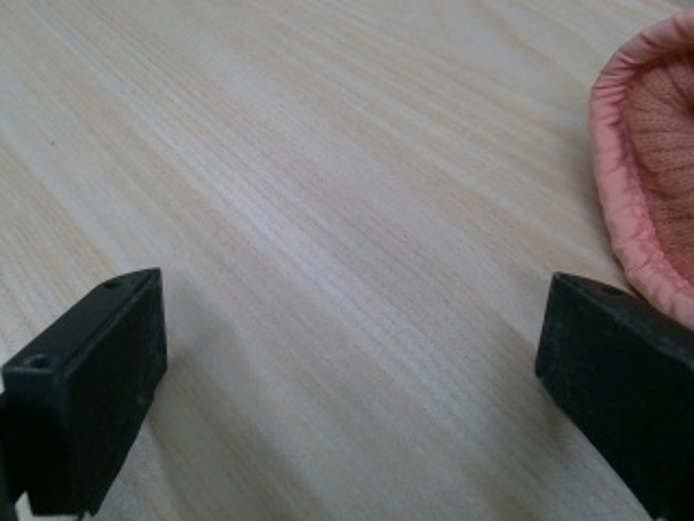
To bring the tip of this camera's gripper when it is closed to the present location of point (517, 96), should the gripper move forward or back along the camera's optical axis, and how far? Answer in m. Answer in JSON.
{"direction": "forward", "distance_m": 0.035}

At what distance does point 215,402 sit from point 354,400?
0.029 metres

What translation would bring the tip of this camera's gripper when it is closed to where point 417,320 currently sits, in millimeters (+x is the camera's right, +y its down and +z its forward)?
(17, 7, -3)

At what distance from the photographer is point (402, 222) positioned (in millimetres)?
122

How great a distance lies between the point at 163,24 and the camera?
154mm

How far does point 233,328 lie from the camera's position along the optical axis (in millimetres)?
105

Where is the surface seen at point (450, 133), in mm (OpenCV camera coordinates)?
(29, -36, 138)

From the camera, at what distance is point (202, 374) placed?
3.92 inches

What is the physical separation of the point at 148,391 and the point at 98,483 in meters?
0.027

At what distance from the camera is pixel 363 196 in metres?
0.126

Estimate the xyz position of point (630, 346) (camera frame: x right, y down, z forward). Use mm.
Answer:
(41, 12, 72)

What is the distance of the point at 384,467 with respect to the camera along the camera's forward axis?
94mm

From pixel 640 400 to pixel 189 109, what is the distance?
0.128 metres

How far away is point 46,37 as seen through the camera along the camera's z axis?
0.485ft

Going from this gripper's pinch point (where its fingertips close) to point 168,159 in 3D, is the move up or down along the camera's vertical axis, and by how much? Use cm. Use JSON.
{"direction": "up", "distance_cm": 3.4}

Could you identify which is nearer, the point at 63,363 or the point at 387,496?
the point at 63,363

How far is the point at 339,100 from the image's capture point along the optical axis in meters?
0.142

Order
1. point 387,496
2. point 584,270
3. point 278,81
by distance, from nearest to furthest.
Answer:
1. point 387,496
2. point 584,270
3. point 278,81

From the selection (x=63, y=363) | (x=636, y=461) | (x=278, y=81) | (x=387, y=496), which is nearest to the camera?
(x=63, y=363)

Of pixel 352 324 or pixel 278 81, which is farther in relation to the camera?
pixel 278 81

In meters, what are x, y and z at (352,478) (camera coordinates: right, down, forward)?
(0.001, 0.043, 0.093)

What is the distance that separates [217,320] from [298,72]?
8.4 cm

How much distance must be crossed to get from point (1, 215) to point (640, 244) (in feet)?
0.514

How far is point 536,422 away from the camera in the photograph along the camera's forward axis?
0.101 metres

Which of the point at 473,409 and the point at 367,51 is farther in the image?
the point at 367,51

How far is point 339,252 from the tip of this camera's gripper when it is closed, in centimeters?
0.9
